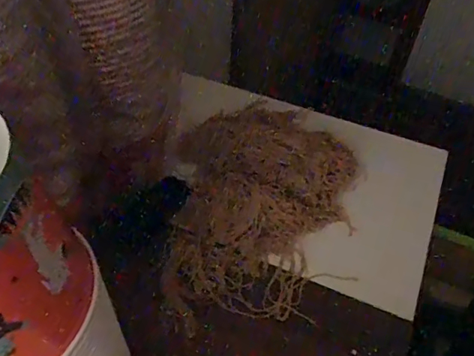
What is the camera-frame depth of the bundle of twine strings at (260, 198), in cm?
62.1
